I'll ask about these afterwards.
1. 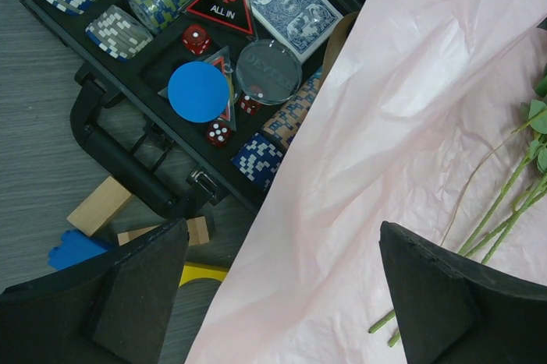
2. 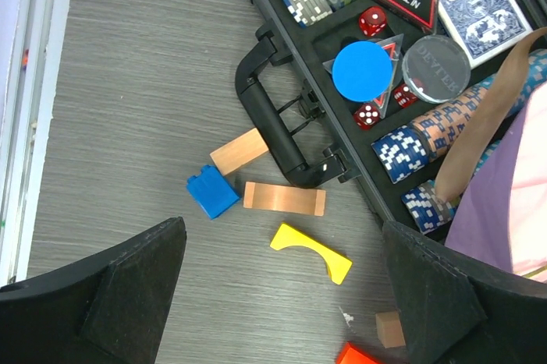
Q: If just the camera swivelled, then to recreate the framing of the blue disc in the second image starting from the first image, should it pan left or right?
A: left
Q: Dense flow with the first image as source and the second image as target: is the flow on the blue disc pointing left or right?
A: right
